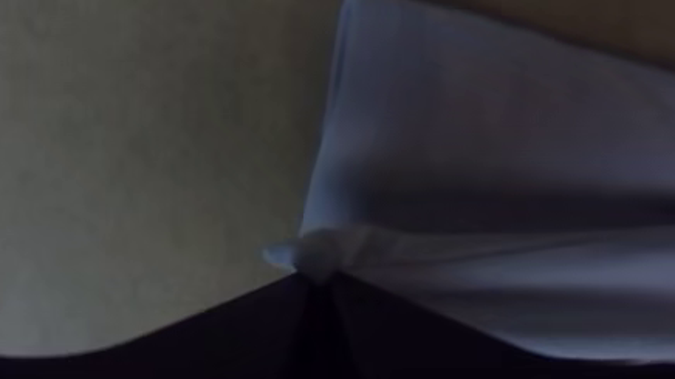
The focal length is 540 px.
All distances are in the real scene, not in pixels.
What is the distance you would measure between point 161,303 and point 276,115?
0.195 ft

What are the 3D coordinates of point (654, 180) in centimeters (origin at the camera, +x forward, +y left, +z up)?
(15.1, -10.2, 0.1)

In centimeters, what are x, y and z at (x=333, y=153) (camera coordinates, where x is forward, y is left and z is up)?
(14.2, 0.1, 0.9)

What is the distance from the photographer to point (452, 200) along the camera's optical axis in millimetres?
144

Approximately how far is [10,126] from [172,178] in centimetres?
5.2

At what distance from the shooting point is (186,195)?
5.41 inches

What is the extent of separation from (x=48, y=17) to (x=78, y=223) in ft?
0.20

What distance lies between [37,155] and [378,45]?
0.10 meters

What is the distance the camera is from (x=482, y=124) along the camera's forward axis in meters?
0.15

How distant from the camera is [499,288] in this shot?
0.471 feet

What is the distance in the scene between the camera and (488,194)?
146 millimetres

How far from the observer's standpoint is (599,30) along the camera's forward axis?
15.9 cm

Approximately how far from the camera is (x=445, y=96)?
14.5cm

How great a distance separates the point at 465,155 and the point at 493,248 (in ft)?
0.09

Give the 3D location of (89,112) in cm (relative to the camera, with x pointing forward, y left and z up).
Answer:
(13.5, 6.8, 2.0)

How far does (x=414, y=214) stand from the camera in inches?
5.62

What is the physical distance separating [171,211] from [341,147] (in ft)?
0.16

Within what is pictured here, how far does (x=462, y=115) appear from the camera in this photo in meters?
0.14
